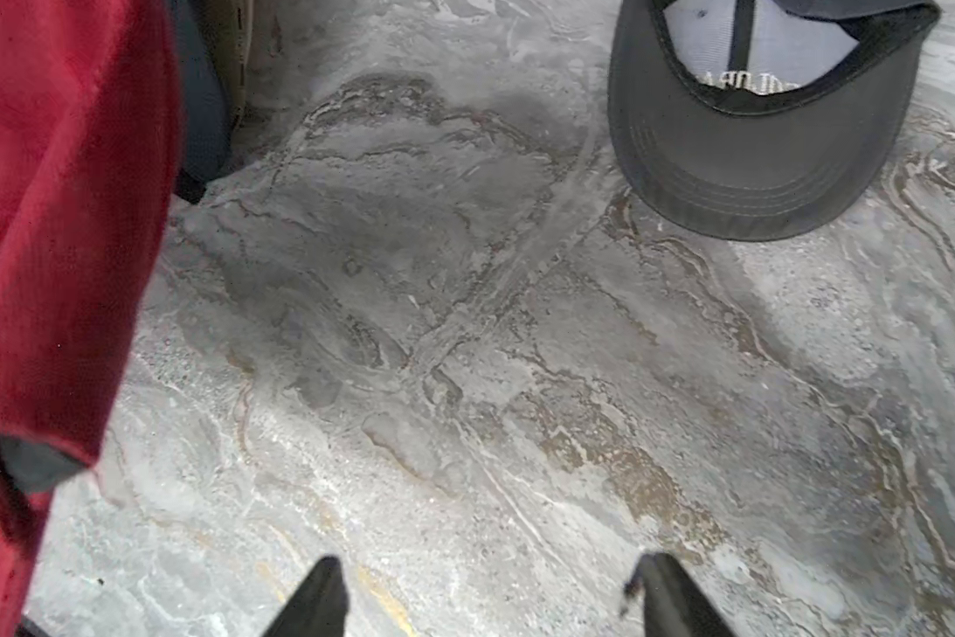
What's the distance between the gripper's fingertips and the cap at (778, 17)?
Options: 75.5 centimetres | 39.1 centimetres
39.1 centimetres

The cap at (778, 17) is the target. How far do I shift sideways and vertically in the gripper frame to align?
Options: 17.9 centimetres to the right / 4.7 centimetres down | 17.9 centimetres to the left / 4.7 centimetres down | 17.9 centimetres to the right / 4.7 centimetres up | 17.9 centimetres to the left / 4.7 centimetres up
17.9 centimetres to the right / 4.7 centimetres up

